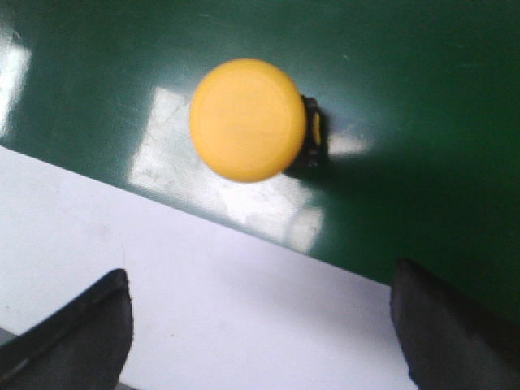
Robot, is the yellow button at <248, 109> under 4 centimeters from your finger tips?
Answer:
nope
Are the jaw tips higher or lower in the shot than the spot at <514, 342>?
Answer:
higher
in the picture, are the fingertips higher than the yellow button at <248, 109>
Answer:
nope
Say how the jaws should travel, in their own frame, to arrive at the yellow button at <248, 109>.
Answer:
0.6 centimeters to the left, 5.3 centimeters up, 0.8 centimeters forward
